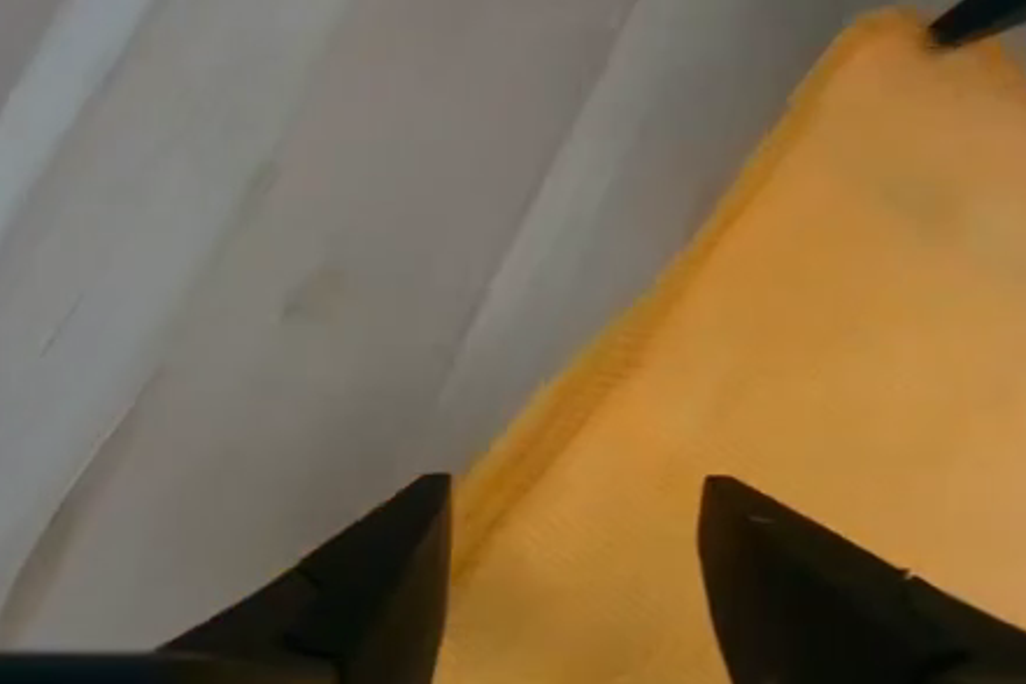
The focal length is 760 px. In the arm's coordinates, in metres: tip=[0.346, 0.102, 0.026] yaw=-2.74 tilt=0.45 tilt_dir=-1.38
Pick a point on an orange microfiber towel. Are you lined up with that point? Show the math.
Orange microfiber towel: pixel (934, 345)
Spot straight below the gripper: (553, 498)
Error right in the image ≈ 0.078 m
Error up in the image ≈ 0.030 m
Image right, in the arm's axes = (cos(yaw), sin(yaw)) = (cos(-2.74), sin(-2.74)) = (-0.920, -0.391)
Image up, in the arm's axes = (-sin(yaw), cos(yaw)) = (0.391, -0.920)
Move = error right × image right + error up × image up = 0.078 × (-0.920, -0.391) + 0.030 × (0.391, -0.920) = (-0.060, -0.058) m
New position = tip + move = (0.346, 0.102) + (-0.060, -0.058) = (0.286, 0.044) m
Distance to move = √((-0.060)² + (-0.058)²) = 0.083 m
Lined up (within 0.02 m)? 0.083 ≥ 0.02, so no
